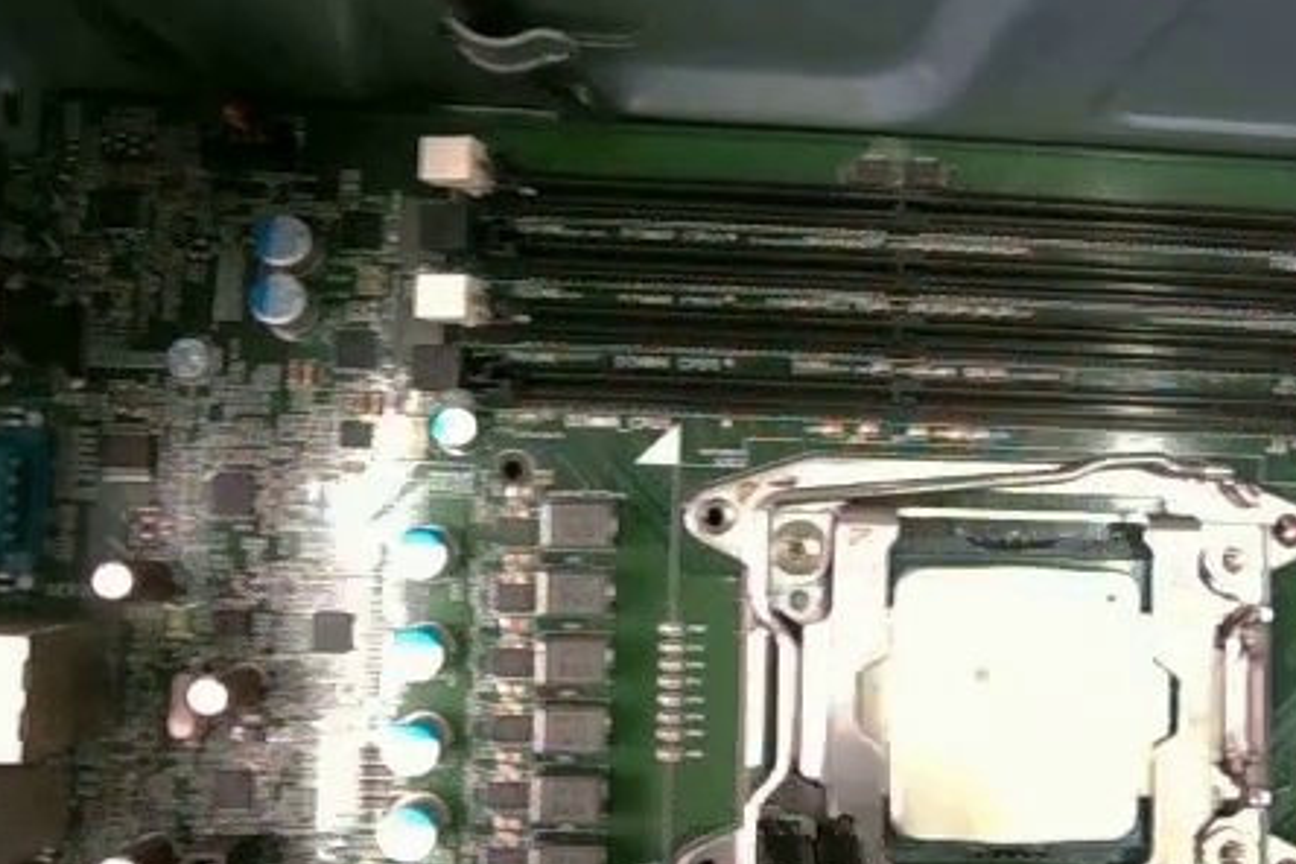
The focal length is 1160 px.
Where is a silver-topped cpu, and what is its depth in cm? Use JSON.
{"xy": [1026, 704], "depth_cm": 18.1}
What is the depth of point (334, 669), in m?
0.181
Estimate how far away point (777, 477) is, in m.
0.187
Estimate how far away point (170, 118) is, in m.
0.185
